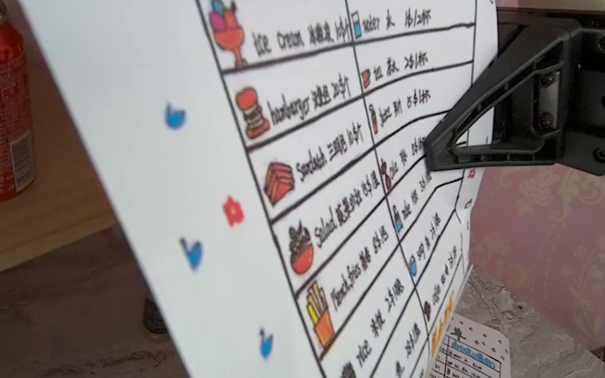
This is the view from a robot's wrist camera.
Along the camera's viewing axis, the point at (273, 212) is 0.09 metres out.
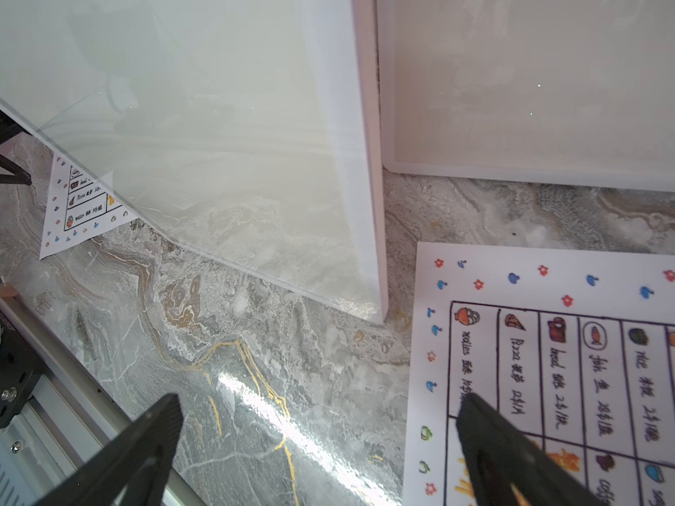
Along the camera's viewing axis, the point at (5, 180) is 0.32 metres out.
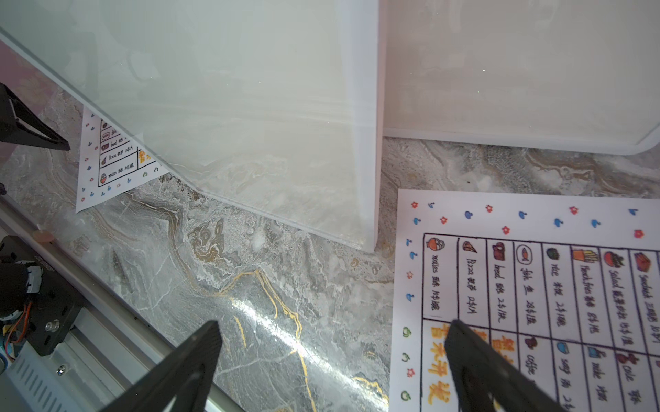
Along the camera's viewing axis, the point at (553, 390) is 0.17 metres out.
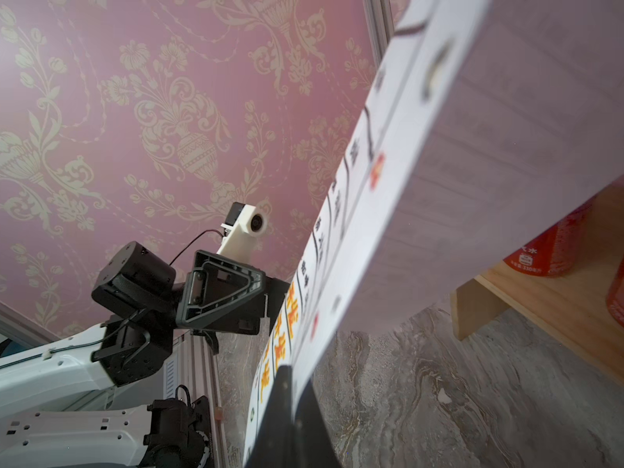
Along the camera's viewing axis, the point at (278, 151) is 0.63 metres out.
